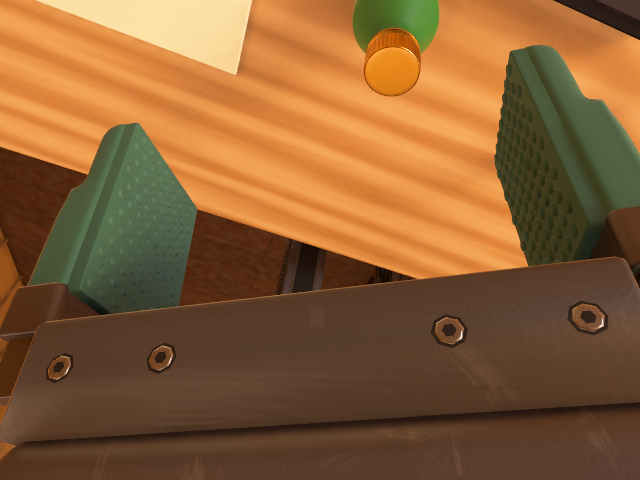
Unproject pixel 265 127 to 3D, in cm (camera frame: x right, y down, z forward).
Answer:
(-5.6, -11.6, 46.3)

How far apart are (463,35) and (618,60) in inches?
4.96

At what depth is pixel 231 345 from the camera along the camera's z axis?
68 mm

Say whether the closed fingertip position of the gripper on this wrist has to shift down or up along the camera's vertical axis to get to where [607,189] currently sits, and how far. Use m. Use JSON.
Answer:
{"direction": "down", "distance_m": 0.019}

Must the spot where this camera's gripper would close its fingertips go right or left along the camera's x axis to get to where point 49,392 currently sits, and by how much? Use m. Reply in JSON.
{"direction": "left", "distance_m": 0.044}

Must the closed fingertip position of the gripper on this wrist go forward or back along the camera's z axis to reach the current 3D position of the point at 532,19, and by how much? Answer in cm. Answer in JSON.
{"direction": "forward", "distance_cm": 21.9}

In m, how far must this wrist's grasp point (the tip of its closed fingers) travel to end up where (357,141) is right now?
0.34

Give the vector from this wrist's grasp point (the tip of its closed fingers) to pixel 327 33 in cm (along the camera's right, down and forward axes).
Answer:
(0.5, -14.5, 24.9)

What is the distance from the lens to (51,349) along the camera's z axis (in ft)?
0.24

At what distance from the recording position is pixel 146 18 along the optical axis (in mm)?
384

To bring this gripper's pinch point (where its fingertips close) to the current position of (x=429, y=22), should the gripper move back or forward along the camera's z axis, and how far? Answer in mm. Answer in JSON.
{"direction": "forward", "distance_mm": 148}

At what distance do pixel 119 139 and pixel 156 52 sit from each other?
1.126ft

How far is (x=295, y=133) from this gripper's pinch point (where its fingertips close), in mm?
346

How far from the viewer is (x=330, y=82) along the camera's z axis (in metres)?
0.41

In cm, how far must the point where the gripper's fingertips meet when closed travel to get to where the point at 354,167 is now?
36.6

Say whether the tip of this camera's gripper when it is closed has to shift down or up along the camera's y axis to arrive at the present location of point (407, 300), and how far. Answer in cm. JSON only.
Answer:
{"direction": "down", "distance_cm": 3.7}

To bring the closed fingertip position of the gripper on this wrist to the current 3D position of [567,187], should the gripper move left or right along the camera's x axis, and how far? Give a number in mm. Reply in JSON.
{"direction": "right", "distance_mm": 43}

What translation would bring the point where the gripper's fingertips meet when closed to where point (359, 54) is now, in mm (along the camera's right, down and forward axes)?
(32, -132, 259)

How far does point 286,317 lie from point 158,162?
0.08 m

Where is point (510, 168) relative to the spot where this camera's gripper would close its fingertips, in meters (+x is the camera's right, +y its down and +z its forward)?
(0.048, 0.009, -0.010)
